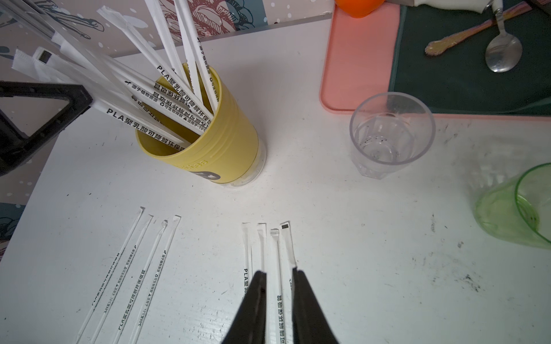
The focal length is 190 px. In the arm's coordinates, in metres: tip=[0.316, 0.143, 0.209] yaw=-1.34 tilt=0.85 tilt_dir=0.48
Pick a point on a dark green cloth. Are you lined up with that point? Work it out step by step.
Dark green cloth: pixel (452, 80)
Going straight down, the gripper lands at: (313, 258)
Error right in the image ≈ 0.220 m
Error up in the image ≈ 0.235 m
Image right, in the arm's axes = (cos(yaw), sin(yaw)) = (cos(-1.34), sin(-1.34)) = (0.229, -0.973)
Image up, in the arm's axes = (-sin(yaw), cos(yaw)) = (0.973, 0.229)
Move = error right × image right + error up × image up = 0.220 × (0.229, -0.973) + 0.235 × (0.973, 0.229) = (0.279, -0.160) m
Goal = tip + move = (0.316, 0.143) + (0.279, -0.160) = (0.595, -0.017) m
Length of the move = √(0.279² + (-0.160)²) = 0.322 m
Lined up (within 0.02 m)? 0.322 ≥ 0.02, so no
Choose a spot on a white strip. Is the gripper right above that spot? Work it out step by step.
White strip: pixel (140, 211)
Going straight down, the gripper lands at: (313, 258)
Error right in the image ≈ -0.340 m
Error up in the image ≈ 0.072 m
Image right, in the arm's axes = (cos(yaw), sin(yaw)) = (cos(-1.34), sin(-1.34)) = (0.229, -0.973)
Image up, in the arm's axes = (-sin(yaw), cos(yaw)) = (0.973, 0.229)
Move = error right × image right + error up × image up = -0.340 × (0.229, -0.973) + 0.072 × (0.973, 0.229) = (-0.008, 0.347) m
Goal = tip + move = (0.316, 0.143) + (-0.008, 0.347) = (0.308, 0.490) m
Length of the move = √((-0.008)² + 0.347²) = 0.347 m
Lined up (within 0.02 m)? 0.347 ≥ 0.02, so no
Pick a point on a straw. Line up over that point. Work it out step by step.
Straw: pixel (176, 218)
Going straight down, the gripper lands at: (313, 258)
Error right in the image ≈ -0.247 m
Error up in the image ≈ 0.058 m
Image right, in the arm's axes = (cos(yaw), sin(yaw)) = (cos(-1.34), sin(-1.34)) = (0.229, -0.973)
Image up, in the arm's axes = (-sin(yaw), cos(yaw)) = (0.973, 0.229)
Move = error right × image right + error up × image up = -0.247 × (0.229, -0.973) + 0.058 × (0.973, 0.229) = (0.000, 0.254) m
Goal = tip + move = (0.316, 0.143) + (0.000, 0.254) = (0.316, 0.397) m
Length of the move = √(0.000² + 0.254²) = 0.254 m
Lined up before the move (within 0.02 m)? 0.254 ≥ 0.02, so no
